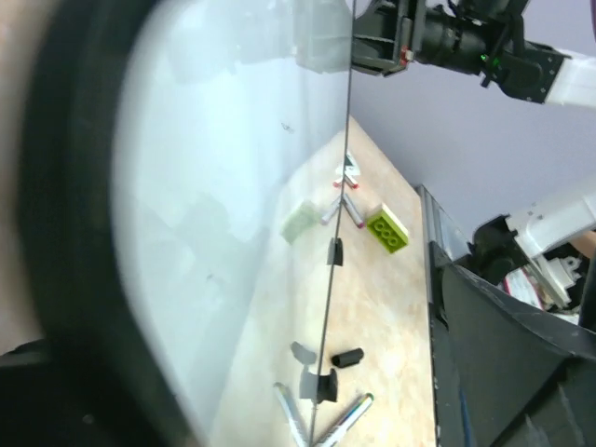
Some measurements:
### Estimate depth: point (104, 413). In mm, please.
around 81 millimetres

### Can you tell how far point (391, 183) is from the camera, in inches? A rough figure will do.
around 31 inches

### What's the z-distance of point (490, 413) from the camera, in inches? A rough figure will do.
around 4 inches

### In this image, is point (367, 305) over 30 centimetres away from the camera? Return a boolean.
true

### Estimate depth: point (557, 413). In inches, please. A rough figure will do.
around 3 inches

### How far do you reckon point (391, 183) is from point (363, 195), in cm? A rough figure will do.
around 16 centimetres

